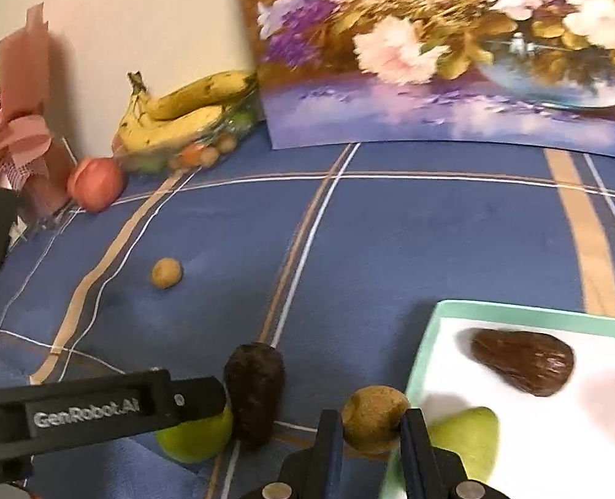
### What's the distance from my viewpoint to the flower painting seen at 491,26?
~27.4 cm

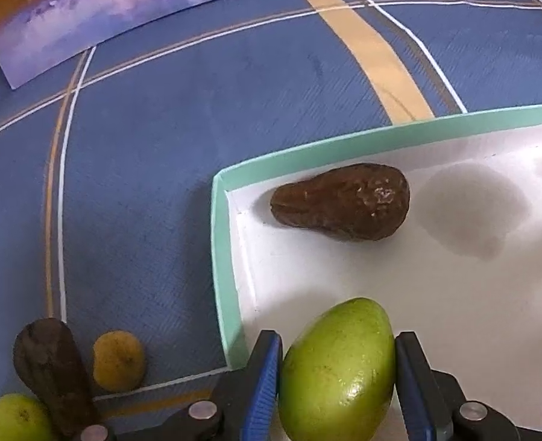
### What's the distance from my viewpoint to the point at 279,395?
~10.0 cm

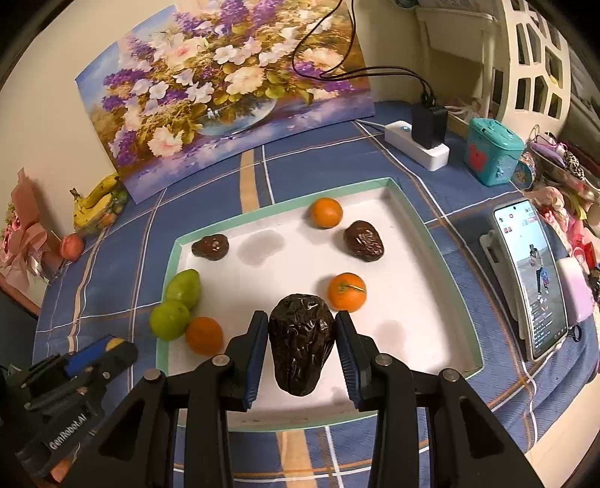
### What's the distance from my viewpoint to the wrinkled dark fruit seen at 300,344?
~10.3 cm

